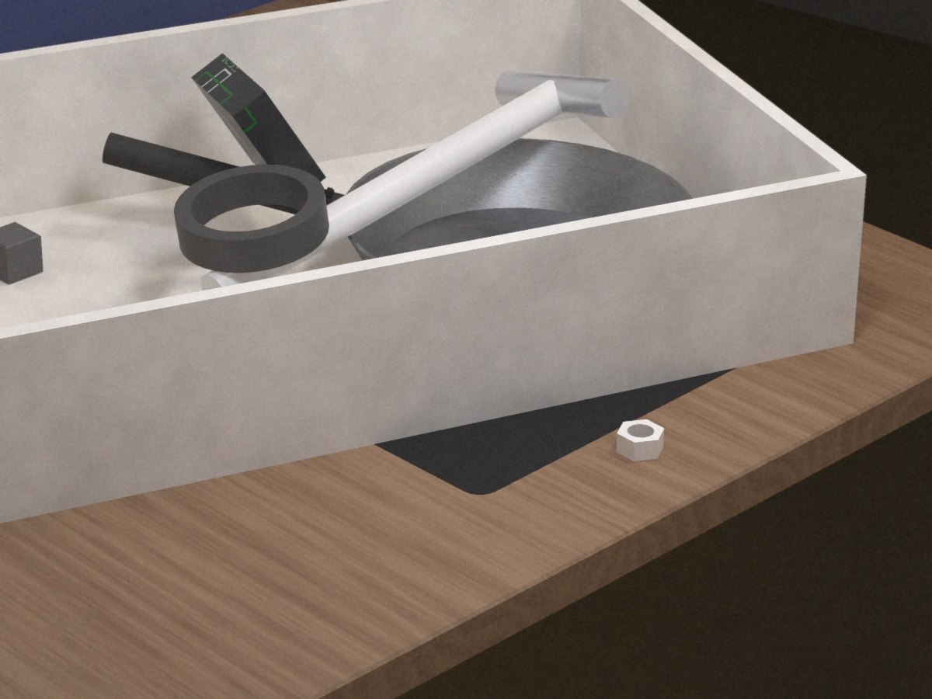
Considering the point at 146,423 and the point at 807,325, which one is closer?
the point at 146,423

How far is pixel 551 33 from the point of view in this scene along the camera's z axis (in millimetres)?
2232

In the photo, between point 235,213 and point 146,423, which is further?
point 235,213

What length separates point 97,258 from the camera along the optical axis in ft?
6.757

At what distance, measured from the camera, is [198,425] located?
5.868 ft

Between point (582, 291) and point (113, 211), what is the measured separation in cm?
41.8

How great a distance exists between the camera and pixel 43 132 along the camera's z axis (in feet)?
6.883

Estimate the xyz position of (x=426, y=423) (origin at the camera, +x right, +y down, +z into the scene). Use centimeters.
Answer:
(-2.4, 4.5, 185.6)

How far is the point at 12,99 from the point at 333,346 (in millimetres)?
397

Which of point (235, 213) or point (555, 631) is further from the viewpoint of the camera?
point (555, 631)

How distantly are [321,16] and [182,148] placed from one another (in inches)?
5.34

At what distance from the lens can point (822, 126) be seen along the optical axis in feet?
13.889

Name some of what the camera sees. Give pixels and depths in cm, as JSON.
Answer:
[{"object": "box", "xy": [252, 117], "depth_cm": 199.0}, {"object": "nut", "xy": [640, 440], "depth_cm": 182.6}]

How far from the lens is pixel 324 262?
6.749ft

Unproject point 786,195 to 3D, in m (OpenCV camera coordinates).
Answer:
(0.200, -0.096, 1.891)

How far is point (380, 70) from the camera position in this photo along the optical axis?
2.186 meters

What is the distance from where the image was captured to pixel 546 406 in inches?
74.32

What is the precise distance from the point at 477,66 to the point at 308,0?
31.0 centimetres
